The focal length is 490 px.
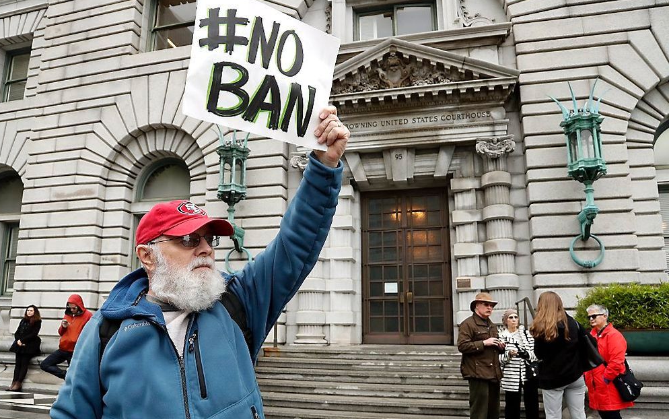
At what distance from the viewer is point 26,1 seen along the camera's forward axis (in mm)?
16934

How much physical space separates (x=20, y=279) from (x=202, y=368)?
14.9 metres

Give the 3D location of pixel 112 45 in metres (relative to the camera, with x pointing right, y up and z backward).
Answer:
(-6.82, 5.02, -14.99)

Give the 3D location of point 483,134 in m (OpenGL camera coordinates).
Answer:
(3.50, 1.76, -11.50)

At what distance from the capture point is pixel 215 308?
232cm

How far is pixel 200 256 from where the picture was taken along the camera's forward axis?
2.42 meters

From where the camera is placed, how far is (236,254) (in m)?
12.3

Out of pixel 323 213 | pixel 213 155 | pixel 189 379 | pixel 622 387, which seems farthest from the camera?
pixel 213 155

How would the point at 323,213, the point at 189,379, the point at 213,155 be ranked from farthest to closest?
the point at 213,155
the point at 323,213
the point at 189,379

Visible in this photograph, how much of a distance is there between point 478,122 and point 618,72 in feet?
10.6

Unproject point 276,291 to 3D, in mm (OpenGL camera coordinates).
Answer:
(-298, -419, -2509)

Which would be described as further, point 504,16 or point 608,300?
point 504,16

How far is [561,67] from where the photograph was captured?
11.4m

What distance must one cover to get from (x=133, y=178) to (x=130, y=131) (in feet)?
4.52

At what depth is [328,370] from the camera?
9642 millimetres

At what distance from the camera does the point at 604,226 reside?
33.9 ft

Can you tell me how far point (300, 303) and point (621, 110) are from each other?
8554 mm

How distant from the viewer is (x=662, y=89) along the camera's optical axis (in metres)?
11.0

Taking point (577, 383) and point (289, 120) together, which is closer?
point (289, 120)

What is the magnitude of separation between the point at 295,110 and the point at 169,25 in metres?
14.7

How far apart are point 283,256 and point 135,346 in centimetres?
78

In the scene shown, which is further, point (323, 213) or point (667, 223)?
point (667, 223)

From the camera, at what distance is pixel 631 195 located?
10499mm
